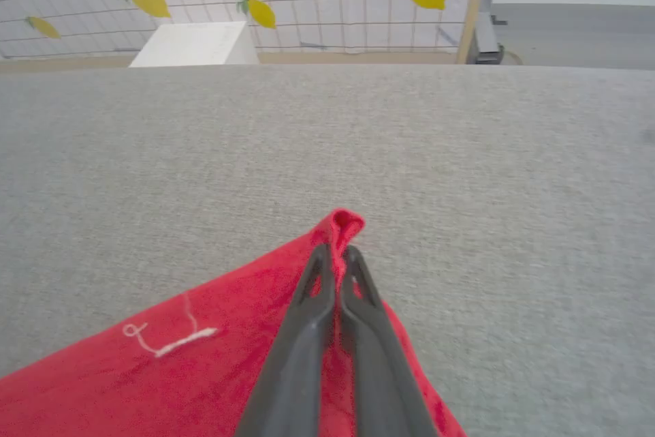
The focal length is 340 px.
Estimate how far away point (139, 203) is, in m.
0.20
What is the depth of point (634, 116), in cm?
20.1
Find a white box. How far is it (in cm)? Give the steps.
Location: (215, 43)
Edges: (144, 45), (253, 42)
Apparent size = √((253 − 144)² + (45 − 42)²) = 109 px
Real size ≈ 24.2 cm
Depth = focal length × real size / apparent size = 340 × 24.2 / 109 = 75.5 cm
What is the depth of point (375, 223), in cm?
17.4
